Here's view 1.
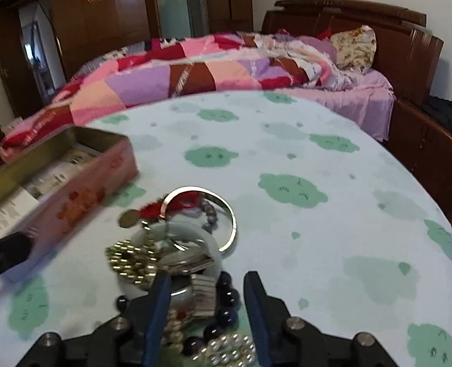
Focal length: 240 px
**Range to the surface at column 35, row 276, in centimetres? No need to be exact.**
about 16 cm

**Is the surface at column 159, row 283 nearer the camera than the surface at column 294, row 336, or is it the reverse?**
the surface at column 294, row 336

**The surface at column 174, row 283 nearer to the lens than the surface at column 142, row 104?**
yes

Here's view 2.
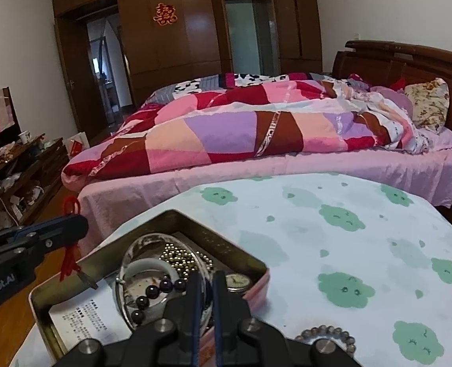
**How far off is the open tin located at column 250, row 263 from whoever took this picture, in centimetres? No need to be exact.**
about 22 cm

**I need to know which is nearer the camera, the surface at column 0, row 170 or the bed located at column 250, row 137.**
the bed located at column 250, row 137

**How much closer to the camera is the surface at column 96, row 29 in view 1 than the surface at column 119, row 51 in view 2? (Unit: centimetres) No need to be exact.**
133 cm

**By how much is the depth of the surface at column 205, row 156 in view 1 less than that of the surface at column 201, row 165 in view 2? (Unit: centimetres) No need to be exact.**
52 cm

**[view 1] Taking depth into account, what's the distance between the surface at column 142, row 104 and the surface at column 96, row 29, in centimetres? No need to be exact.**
about 266 cm

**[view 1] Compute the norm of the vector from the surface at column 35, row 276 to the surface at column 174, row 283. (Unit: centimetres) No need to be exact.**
about 15 cm

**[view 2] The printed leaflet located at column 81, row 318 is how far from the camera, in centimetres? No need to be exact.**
about 18 cm

